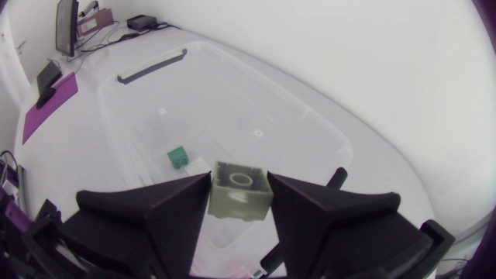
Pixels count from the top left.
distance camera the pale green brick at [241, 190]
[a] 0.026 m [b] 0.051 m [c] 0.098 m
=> c
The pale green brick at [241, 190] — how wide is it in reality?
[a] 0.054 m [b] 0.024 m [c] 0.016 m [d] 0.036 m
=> d
